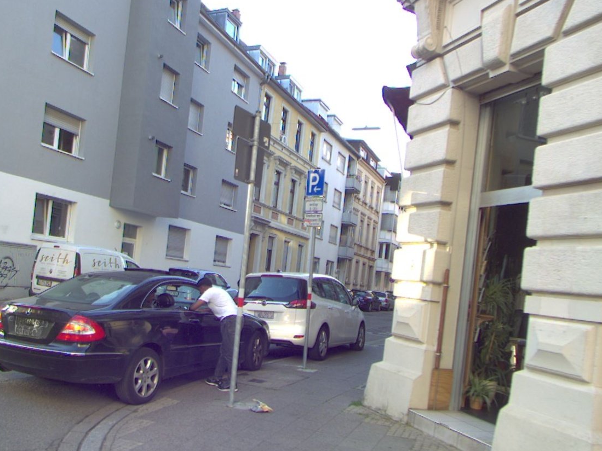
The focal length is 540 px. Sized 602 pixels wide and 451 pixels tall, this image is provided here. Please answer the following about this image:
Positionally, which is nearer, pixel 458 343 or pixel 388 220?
pixel 458 343

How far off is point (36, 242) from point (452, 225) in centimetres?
1343

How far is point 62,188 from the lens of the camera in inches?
644

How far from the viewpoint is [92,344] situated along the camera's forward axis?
510cm

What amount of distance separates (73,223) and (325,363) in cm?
1087

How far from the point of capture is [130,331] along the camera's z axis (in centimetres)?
554

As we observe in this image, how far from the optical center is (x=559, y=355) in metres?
4.39

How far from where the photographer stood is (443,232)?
19.4 feet

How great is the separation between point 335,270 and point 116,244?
2720cm

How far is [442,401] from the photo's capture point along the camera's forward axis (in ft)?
19.1

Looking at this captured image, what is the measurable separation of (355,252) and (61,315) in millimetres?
44797

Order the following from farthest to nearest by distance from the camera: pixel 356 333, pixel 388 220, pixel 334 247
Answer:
pixel 388 220, pixel 334 247, pixel 356 333

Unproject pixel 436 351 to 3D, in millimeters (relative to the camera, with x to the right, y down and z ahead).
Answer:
(1418, 1288, 5878)

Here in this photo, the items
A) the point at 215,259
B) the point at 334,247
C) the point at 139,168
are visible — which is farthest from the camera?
the point at 334,247

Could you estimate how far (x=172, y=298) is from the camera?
6.77m

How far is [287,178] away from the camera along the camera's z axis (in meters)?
33.7

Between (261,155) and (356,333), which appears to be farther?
(356,333)

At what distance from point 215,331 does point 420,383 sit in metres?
2.23

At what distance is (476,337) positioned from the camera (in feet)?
20.0

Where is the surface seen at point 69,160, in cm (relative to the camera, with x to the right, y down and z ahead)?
(-736, -201, 1662)

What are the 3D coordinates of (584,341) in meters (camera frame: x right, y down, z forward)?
(2.07, 0.84, 4.27)

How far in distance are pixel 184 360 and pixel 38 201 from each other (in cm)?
1176

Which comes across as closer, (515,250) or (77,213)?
(515,250)
